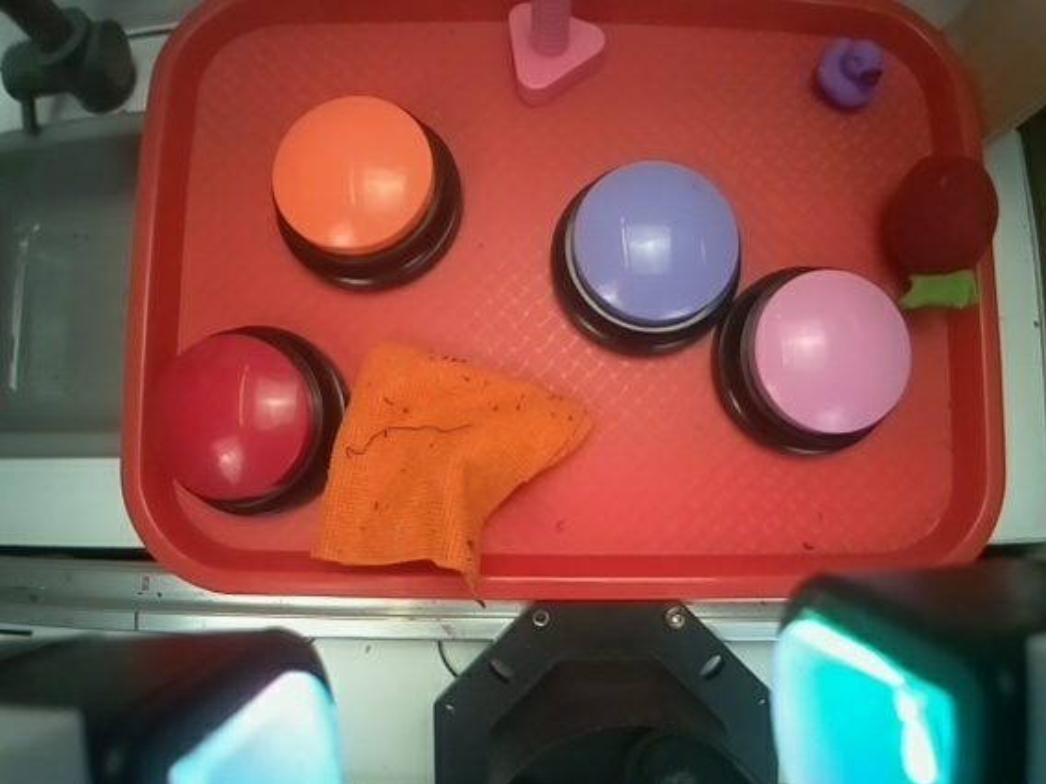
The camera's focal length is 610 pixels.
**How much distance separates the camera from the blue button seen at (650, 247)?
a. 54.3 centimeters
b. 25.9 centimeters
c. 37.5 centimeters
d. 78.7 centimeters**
b. 25.9 centimeters

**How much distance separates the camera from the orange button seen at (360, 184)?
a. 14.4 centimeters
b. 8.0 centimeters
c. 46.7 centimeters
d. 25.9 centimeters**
d. 25.9 centimeters

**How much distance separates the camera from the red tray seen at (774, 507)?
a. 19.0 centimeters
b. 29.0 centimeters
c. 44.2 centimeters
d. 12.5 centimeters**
b. 29.0 centimeters

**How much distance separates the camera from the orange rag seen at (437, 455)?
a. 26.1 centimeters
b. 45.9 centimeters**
a. 26.1 centimeters

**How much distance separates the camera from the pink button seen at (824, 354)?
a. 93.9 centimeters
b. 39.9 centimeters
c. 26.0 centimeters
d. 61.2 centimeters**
c. 26.0 centimeters

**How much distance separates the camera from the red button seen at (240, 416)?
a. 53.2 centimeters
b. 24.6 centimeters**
b. 24.6 centimeters

